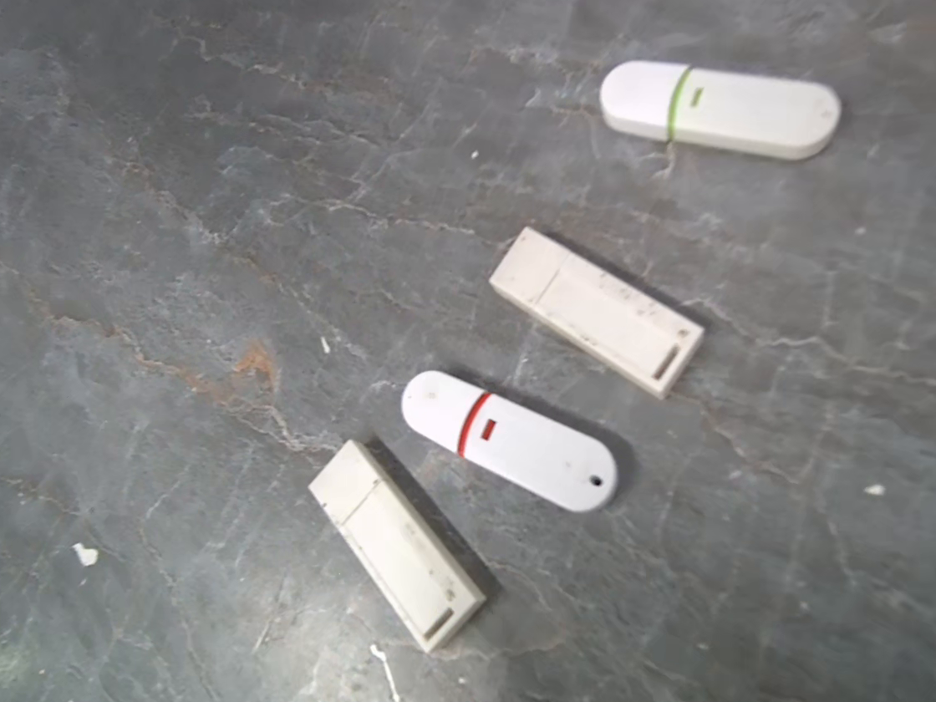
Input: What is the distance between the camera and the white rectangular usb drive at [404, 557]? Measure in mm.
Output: 143 mm
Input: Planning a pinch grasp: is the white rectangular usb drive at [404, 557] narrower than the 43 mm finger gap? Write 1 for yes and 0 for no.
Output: 1
